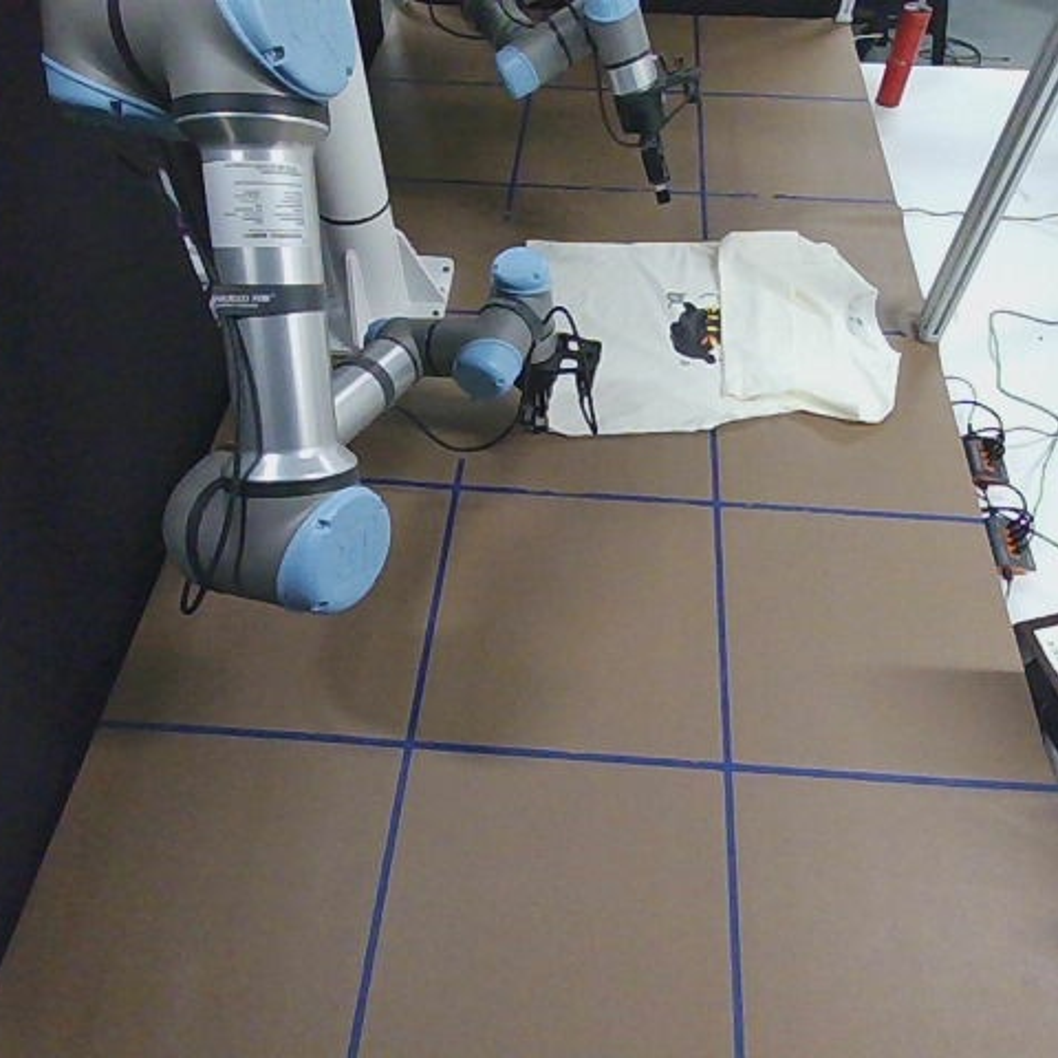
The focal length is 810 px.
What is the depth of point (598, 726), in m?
1.034
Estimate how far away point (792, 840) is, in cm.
95.6
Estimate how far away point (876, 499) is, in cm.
124.1
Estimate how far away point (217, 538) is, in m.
0.708
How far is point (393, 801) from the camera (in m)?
0.981
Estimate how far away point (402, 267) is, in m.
1.401
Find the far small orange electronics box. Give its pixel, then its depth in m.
(984, 452), 1.383 m
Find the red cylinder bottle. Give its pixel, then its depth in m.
(913, 31), 1.944 m
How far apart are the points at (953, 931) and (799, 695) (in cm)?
30.3
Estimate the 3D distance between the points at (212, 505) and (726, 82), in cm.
175.9
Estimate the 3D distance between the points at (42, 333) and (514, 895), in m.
0.840
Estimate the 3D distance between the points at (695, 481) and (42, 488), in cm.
87.2
